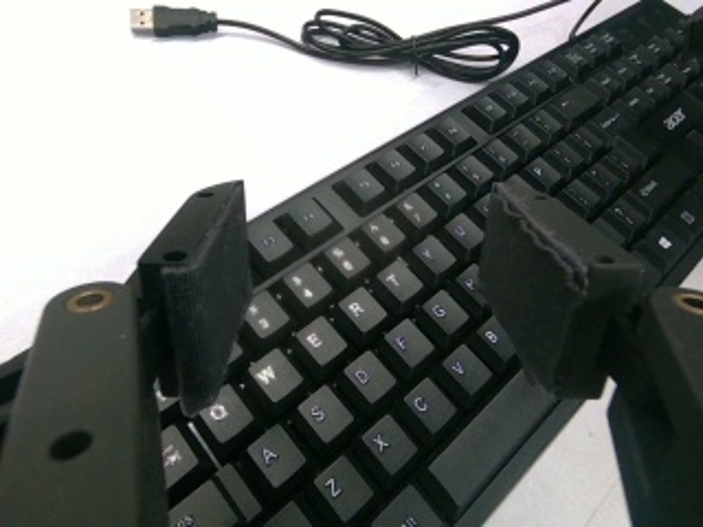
Comparing how far the spot at pixel (425, 268) and the spot at pixel (284, 420) are from the camera, the farther is the spot at pixel (425, 268).
Between the letter keys at (350, 317) and the spot at pixel (49, 229), the distance is 12.4 centimetres.
The z-distance from the camera to the letter keys at (350, 317) is 16.3 centimetres.
Along the camera's viewing axis, the spot at pixel (646, 486) is 6.9 centimetres out.
The distance from the spot at pixel (341, 279) to the spot at pixel (646, 486) is 11.6 centimetres.
Looking through the camera, the spot at pixel (508, 31) is about 26.8 centimetres away.
Measured from the camera, the spot at pixel (381, 176) is 20.4 centimetres away.
The direct distance between the spot at pixel (381, 176) and the spot at pixel (508, 31) works out to 13.5 centimetres.
